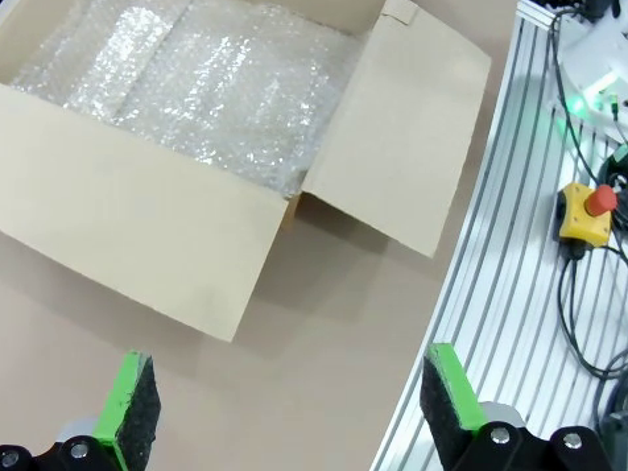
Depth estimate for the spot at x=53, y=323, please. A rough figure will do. about 41 centimetres
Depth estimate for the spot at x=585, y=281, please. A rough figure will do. about 65 centimetres
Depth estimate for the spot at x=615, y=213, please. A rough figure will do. about 68 centimetres
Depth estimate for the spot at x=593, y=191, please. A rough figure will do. about 62 centimetres
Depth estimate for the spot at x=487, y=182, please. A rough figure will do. about 67 centimetres
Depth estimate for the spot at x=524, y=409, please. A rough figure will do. about 59 centimetres
